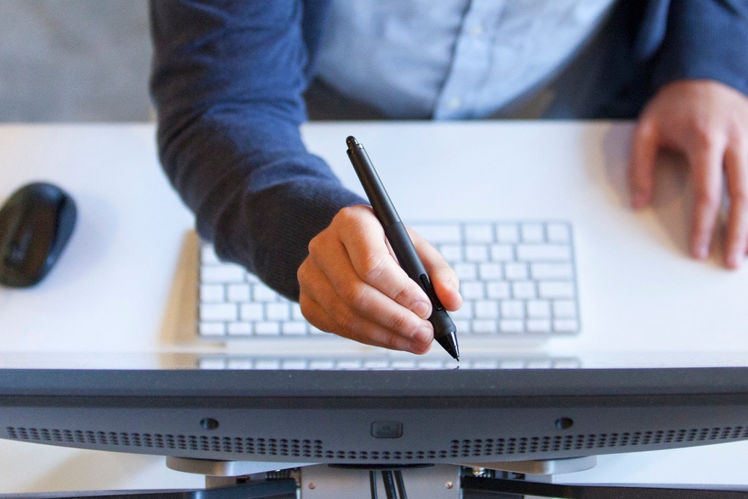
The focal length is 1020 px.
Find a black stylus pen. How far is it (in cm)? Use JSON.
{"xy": [401, 244], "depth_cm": 59.1}
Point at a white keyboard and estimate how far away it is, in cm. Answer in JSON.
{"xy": [480, 258], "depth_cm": 86.6}
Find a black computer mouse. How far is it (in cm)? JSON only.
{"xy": [27, 234], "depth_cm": 84.9}
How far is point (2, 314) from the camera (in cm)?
85.1
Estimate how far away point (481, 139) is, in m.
0.967
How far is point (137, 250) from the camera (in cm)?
89.0
